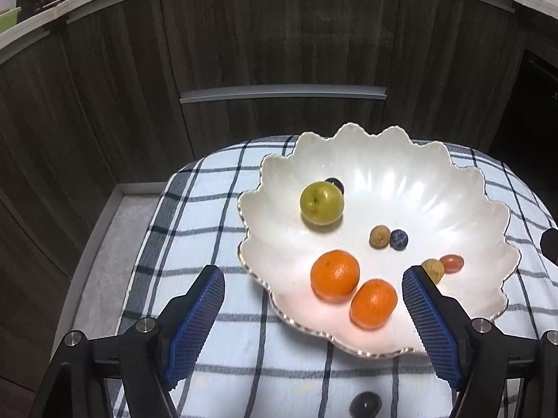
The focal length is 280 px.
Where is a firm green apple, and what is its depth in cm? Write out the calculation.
Location: (322, 200)
Opposite edges: (321, 181), (321, 225)
Size in pixels = 225 - 181 = 44 px
Physical size ≈ 4.6 cm
Depth = focal length * physical size / size in pixels = 280 * 4.6 / 44 = 29.3 cm
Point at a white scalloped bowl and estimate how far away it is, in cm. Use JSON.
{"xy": [399, 184], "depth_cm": 35.4}
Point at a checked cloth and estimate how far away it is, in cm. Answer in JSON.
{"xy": [266, 396], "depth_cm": 19.1}
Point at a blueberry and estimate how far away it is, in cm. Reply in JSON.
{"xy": [399, 238], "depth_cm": 29.1}
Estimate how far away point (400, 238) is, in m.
0.291
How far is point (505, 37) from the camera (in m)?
0.569
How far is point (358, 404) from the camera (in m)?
0.174
